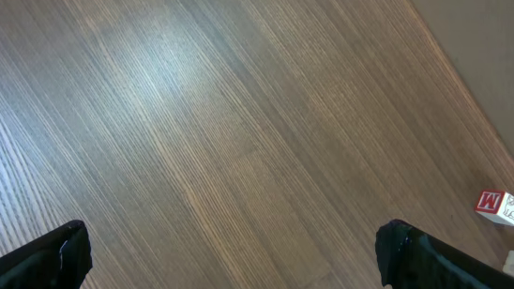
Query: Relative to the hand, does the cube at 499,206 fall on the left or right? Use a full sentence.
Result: Relative to the end effector, the cube at 499,206 falls on the right.
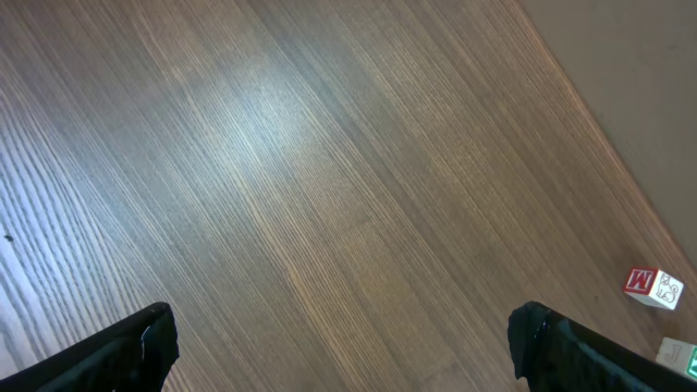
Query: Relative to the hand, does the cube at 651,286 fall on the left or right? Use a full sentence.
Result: Relative to the end effector, the cube at 651,286 falls on the right.
